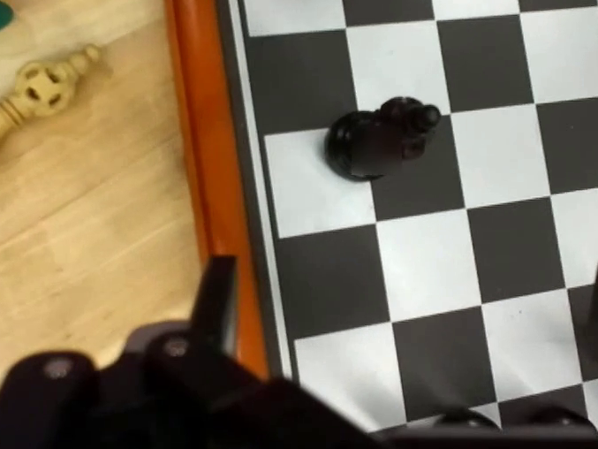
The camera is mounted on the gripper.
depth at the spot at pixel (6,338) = 9.6 in.
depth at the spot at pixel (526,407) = 10.5 in.
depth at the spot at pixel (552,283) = 10.7 in.
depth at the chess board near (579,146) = 10.9 in.
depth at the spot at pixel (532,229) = 10.7 in.
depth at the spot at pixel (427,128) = 7.7 in.
